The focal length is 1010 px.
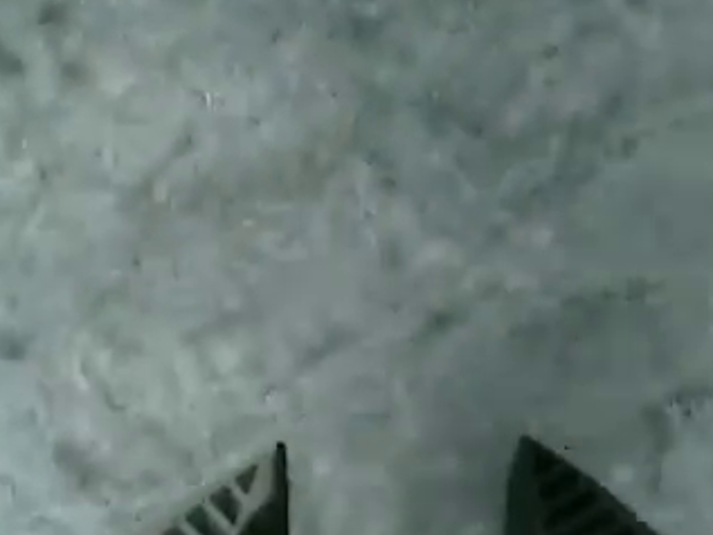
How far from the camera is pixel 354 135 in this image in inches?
7.26

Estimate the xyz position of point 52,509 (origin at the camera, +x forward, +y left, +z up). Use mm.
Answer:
(215, 64, -51)

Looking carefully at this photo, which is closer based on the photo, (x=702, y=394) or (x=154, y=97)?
(x=154, y=97)

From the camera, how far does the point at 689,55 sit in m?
0.180

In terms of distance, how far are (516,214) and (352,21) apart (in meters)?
0.047

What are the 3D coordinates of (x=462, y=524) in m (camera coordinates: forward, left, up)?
(0.219, -0.023, -0.056)

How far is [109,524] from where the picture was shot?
0.712ft

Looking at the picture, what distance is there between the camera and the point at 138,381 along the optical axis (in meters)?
0.203

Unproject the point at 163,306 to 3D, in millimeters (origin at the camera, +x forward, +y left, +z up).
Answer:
(197, 37, -8)

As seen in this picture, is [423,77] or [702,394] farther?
[702,394]

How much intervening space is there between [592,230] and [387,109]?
0.046 metres

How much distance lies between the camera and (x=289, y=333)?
0.200 m

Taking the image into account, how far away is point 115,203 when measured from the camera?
0.189 m

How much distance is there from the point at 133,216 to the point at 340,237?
1.52 inches

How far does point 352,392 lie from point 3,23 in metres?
0.094

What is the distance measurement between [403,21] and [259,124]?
31mm

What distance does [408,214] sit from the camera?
0.625 ft

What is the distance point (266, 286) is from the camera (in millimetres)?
196

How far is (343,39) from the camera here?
178mm

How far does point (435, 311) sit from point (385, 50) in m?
0.052
